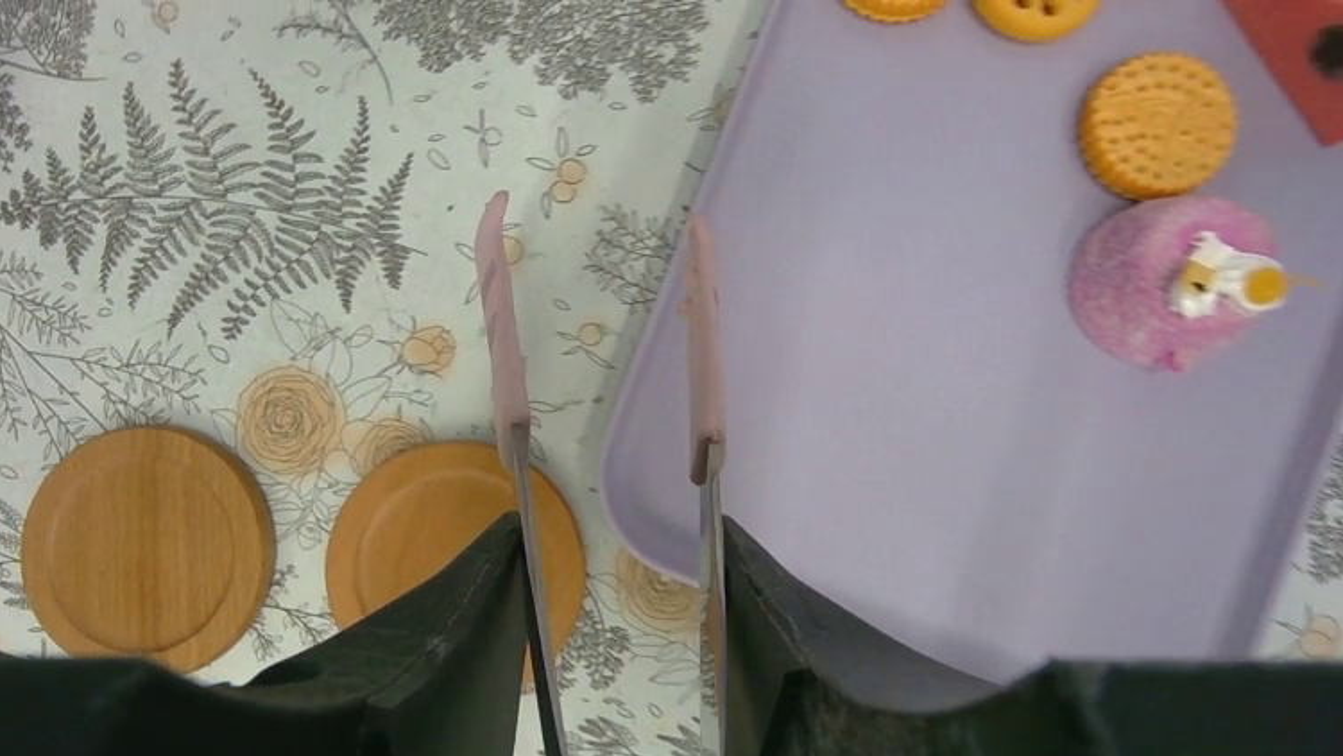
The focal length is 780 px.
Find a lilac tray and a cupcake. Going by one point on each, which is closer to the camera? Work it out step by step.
Lilac tray: pixel (1039, 500), depth ≈ 26.1 cm
Cupcake: pixel (1180, 276), depth ≈ 22.9 cm
Compare the depths: 22.9 < 26.1
Closer to the camera: cupcake
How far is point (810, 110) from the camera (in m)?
0.268
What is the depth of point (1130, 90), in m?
0.252
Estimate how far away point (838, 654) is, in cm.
8.0
